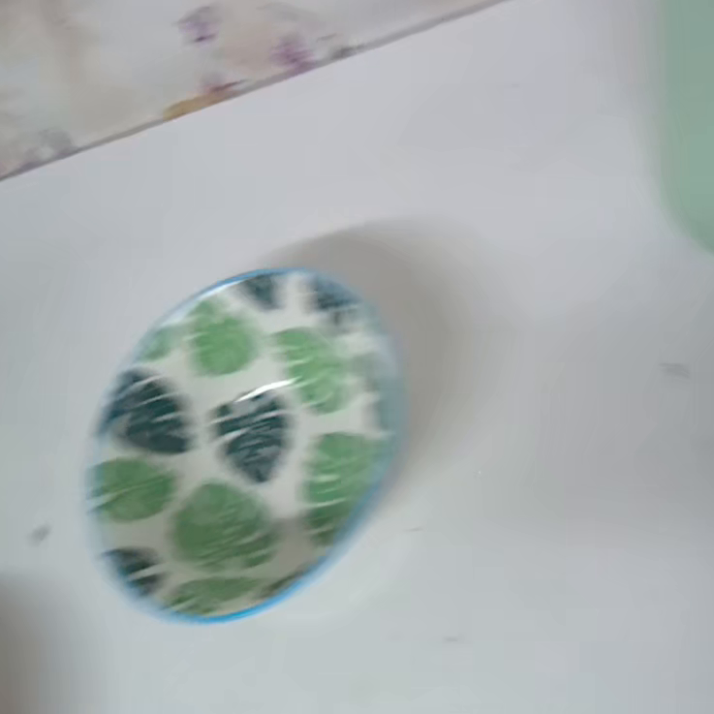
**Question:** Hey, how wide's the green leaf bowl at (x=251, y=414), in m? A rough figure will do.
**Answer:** 0.11

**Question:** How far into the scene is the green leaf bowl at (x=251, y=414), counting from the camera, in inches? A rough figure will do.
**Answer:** 11

